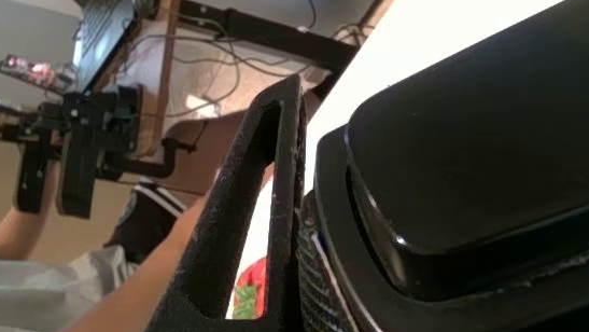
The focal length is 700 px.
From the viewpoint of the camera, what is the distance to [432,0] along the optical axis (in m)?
0.453

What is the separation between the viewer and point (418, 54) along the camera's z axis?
1.526 ft

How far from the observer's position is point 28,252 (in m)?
1.496

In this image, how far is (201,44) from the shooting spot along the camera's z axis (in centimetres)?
151.2

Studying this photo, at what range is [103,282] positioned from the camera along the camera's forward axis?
1256 mm

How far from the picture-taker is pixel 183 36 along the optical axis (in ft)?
4.875
